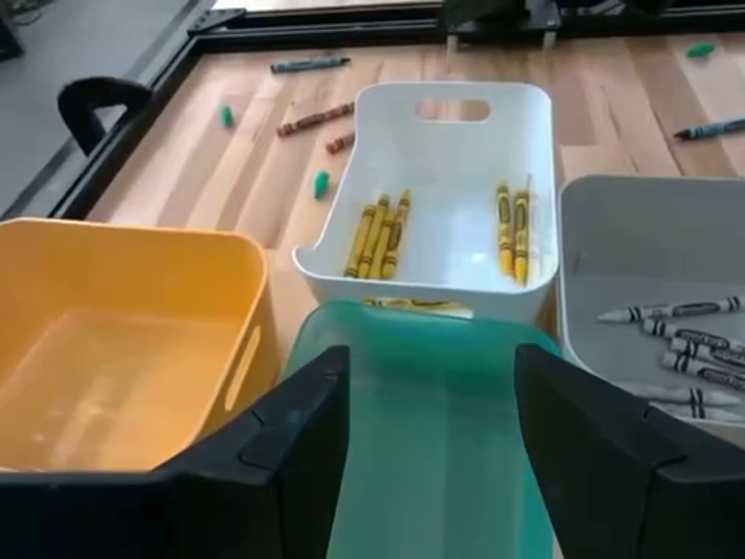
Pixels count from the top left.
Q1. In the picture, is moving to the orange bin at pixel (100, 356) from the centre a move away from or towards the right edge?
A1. Away from

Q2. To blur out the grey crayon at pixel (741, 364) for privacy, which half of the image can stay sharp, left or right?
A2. Left

